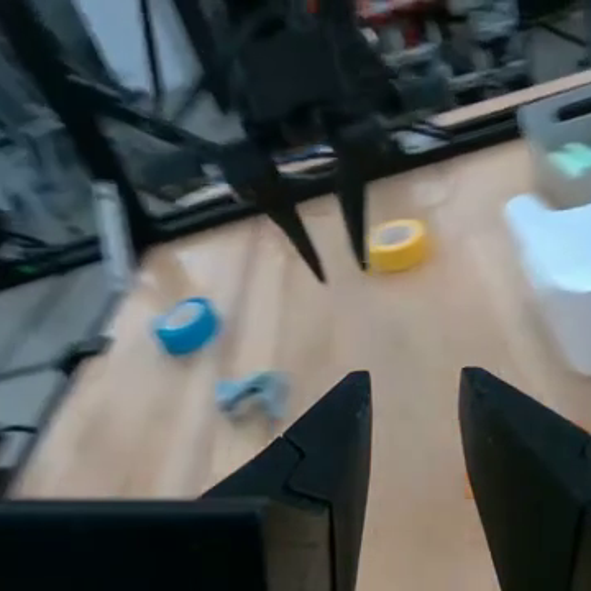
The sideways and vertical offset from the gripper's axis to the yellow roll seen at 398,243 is 0.025 m right and 0.077 m down.
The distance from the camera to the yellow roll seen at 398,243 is 0.520 m.
